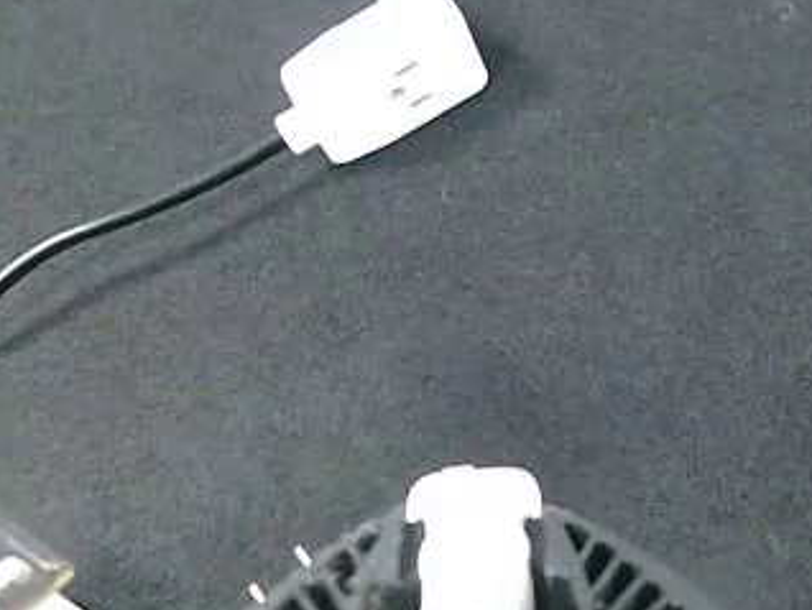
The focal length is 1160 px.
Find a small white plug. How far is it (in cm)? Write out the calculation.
Position in the image: (476, 595)
Edge pixels: (420, 580), (532, 580)
Apparent size = 532 - 420 = 112 px
Real size ≈ 1.2 cm
Distance from the camera = focal length · real size / apparent size = 1160 · 1.2 / 112 = 12.4 cm
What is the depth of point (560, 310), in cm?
26.9
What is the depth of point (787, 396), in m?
0.242
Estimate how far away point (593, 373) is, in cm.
25.8
